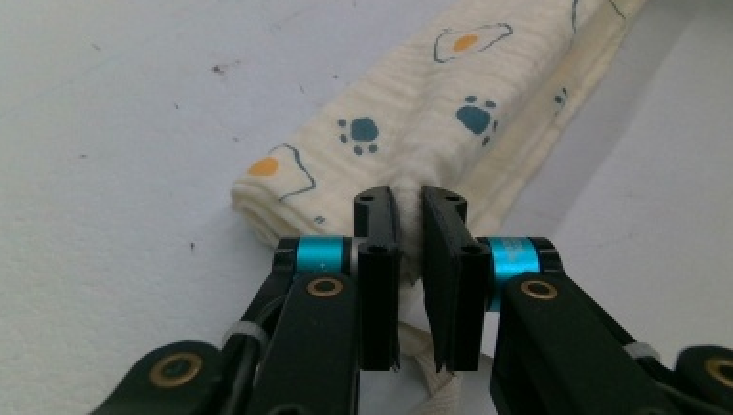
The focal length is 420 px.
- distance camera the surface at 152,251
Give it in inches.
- 5.3 inches.
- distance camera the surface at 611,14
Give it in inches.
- 8.6 inches.
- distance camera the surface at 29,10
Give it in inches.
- 7.7 inches.
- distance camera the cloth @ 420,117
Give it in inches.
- 5.4 inches.
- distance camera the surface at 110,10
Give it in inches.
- 7.9 inches.
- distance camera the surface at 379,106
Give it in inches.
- 6.1 inches.
